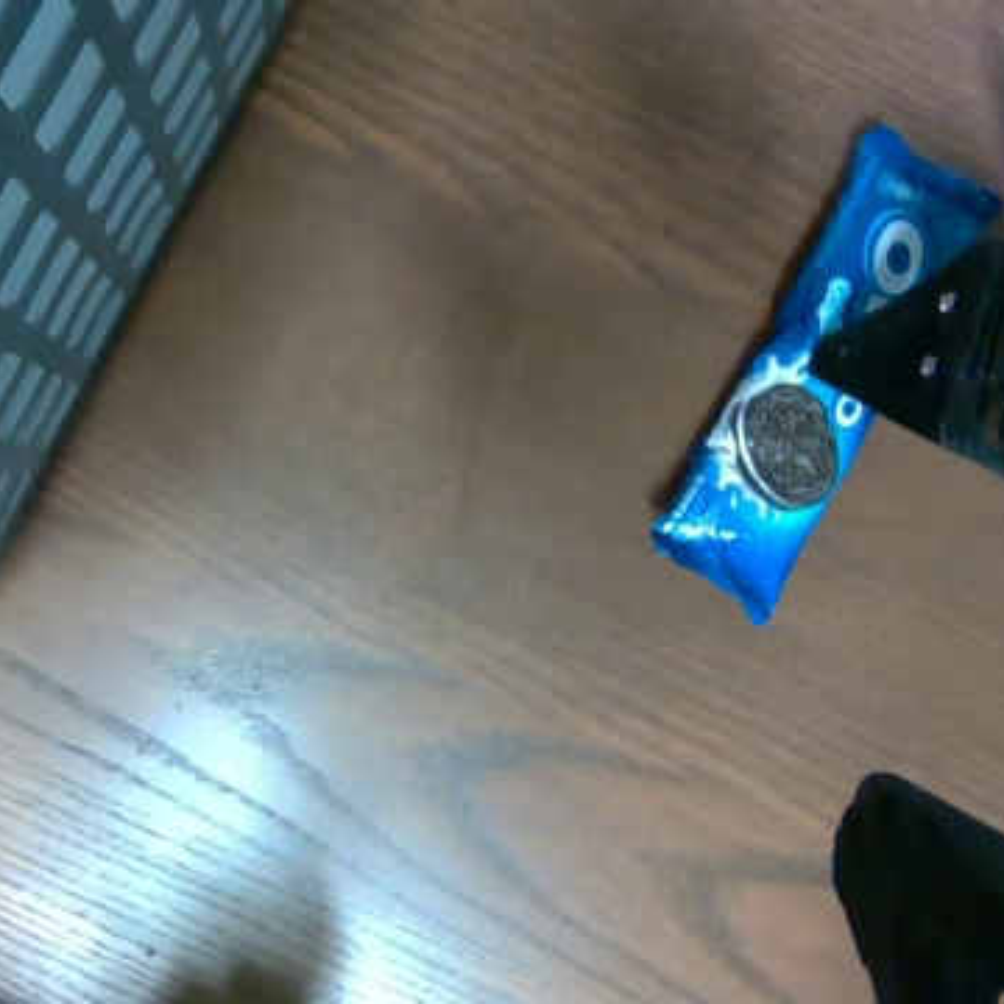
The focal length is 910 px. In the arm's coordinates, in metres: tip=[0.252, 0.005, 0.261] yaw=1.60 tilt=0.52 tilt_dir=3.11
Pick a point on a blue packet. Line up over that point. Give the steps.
Blue packet: pixel (776, 450)
Spot straight below the gripper: (375, 632)
Offset right in the picture ≈ 0.151 m
Offset up in the picture ≈ 0.073 m
Picture right, in the arm's axes = (cos(yaw), sin(yaw)) = (cos(1.60), sin(1.60)) = (-0.029, 1.000)
Picture up, in the arm's axes = (-sin(yaw), cos(yaw)) = (-1.000, -0.029)
Move = offset right · picture right + offset up · picture up = 0.151 · (-0.029, 1.000) + 0.073 · (-1.000, -0.029) = (-0.077, 0.149) m
Goal = tip + move = (0.252, 0.005) + (-0.077, 0.149) = (0.175, 0.154) m
Length of the move = √((-0.077)² + 0.149²) = 0.168 m
Lined up before the move (within 0.02 m)? 0.168 ≥ 0.02, so no
